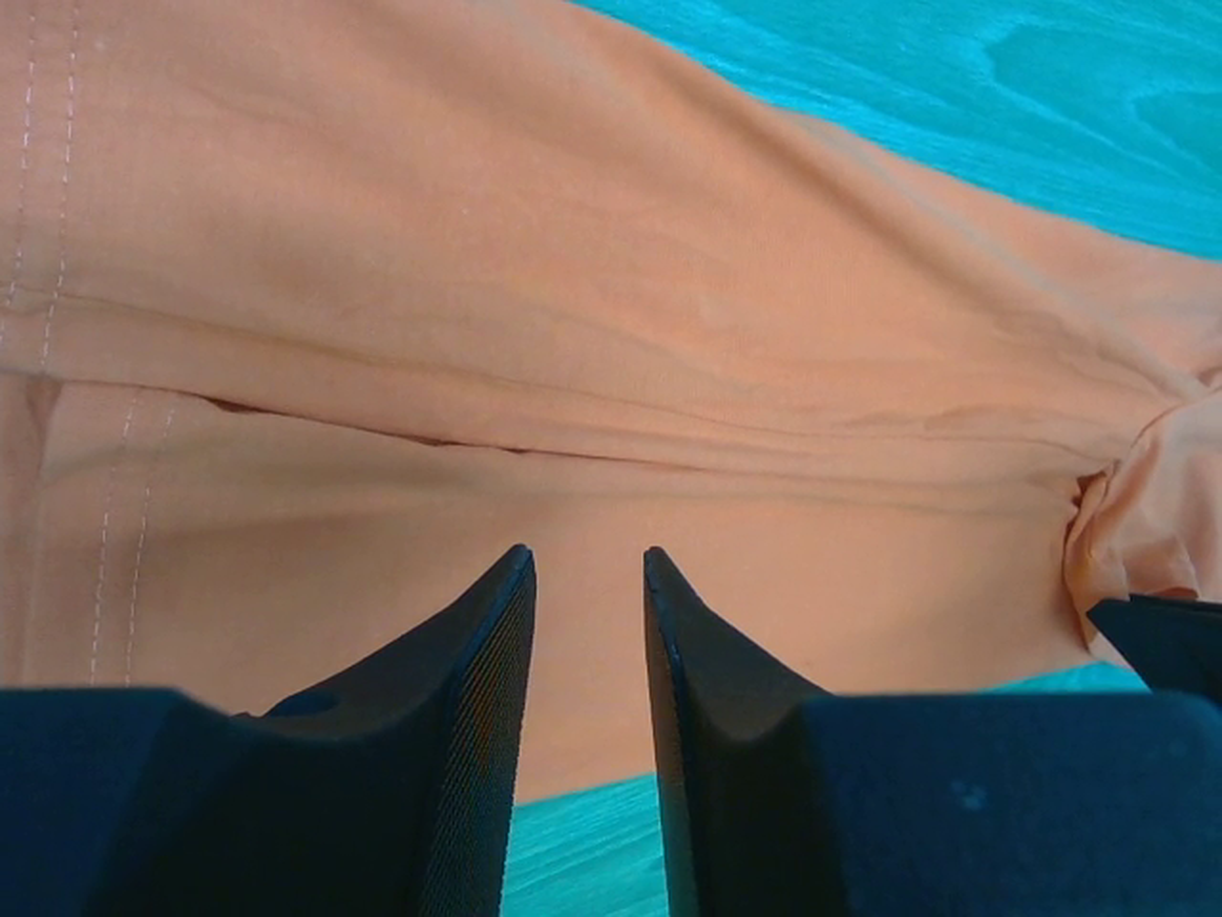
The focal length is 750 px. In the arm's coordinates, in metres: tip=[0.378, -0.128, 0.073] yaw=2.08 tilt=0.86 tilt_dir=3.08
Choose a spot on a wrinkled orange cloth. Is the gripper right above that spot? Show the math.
Wrinkled orange cloth: pixel (388, 291)
Going straight down, the gripper lands at: (479, 507)
Offset right in the picture ≈ -0.021 m
Offset up in the picture ≈ 0.055 m
Picture right, in the arm's axes = (cos(yaw), sin(yaw)) = (cos(2.08), sin(2.08)) = (-0.487, 0.873)
Picture up, in the arm's axes = (-sin(yaw), cos(yaw)) = (-0.873, -0.487)
Move = offset right × picture right + offset up × picture up = -0.021 × (-0.487, 0.873) + 0.055 × (-0.873, -0.487) = (-0.038, -0.045) m
Target = tip + move = (0.378, -0.128) + (-0.038, -0.045) = (0.340, -0.173) m
Length of the move = √((-0.038)² + (-0.045)²) = 0.059 m
Lined up (within 0.02 m)? 0.059 ≥ 0.02, so no
